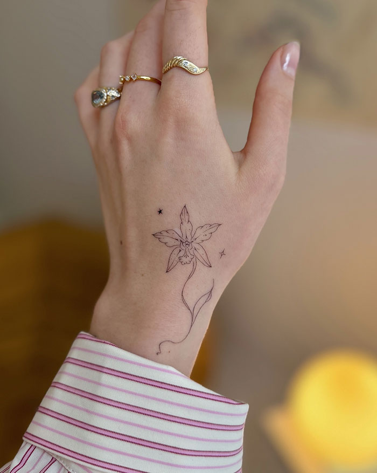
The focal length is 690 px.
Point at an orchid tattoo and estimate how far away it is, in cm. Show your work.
Position in the image: (188, 256)
Edge pixels: (185, 205), (186, 337)
Apparent size = √((186 - 185)² + (337 - 205)²) = 132 px
True size ≈ 6.0 cm
Distance from the camera = focal length × true size / apparent size = 690 × 6.0 / 132 = 31.4 cm
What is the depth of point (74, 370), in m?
0.301
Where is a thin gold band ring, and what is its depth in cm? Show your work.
Position in the image: (138, 78)
Edge pixels: (119, 77), (160, 81)
Apparent size = √((160 - 119)² + (81 - 77)²) = 41 px
True size ≈ 2.0 cm
Distance from the camera = focal length × true size / apparent size = 690 × 2.0 / 41 = 33.7 cm
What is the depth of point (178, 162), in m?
0.312
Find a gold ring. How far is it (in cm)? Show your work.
Position in the image: (183, 65)
Edge pixels: (166, 63), (207, 69)
Apparent size = √((207 - 166)² + (69 - 63)²) = 41 px
True size ≈ 1.8 cm
Distance from the camera = focal length × true size / apparent size = 690 × 1.8 / 41 = 30.3 cm
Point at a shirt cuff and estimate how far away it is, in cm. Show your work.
Position in the image: (134, 416)
Edge pixels: (43, 398), (242, 437)
Apparent size = √((242 - 43)² + (437 - 398)²) = 203 px
True size ≈ 8.4 cm
Distance from the camera = focal length × true size / apparent size = 690 × 8.4 / 203 = 28.6 cm
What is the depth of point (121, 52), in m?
0.350
